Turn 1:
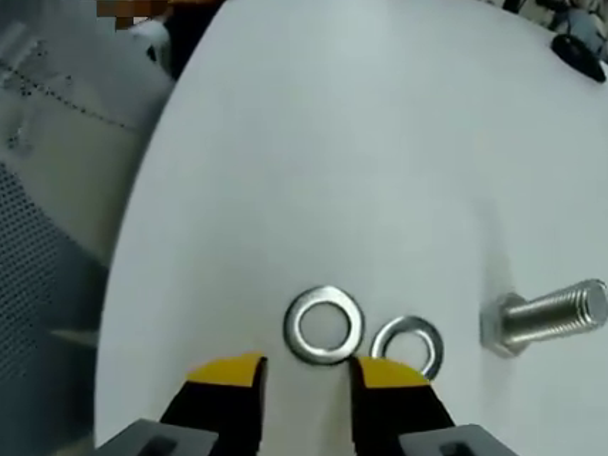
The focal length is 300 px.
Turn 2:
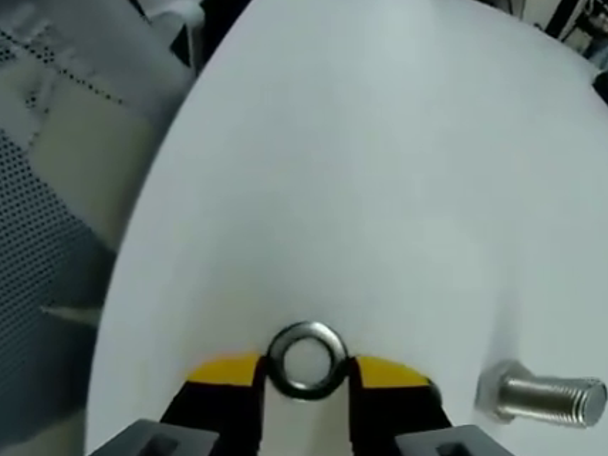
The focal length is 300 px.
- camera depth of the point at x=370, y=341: 5 inches
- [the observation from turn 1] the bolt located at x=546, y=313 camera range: 3 inches
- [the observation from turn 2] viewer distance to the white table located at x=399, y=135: 6 inches
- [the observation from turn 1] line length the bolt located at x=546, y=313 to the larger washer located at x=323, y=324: 4 inches
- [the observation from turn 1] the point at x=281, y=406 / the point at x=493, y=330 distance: 4 inches
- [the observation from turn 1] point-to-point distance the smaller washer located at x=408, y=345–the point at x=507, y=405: 3 inches
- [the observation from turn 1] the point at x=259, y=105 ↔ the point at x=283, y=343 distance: 6 inches
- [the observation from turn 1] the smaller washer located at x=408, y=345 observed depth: 5 inches
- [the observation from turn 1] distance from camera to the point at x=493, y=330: 5 inches
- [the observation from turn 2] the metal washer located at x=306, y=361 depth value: 5 inches
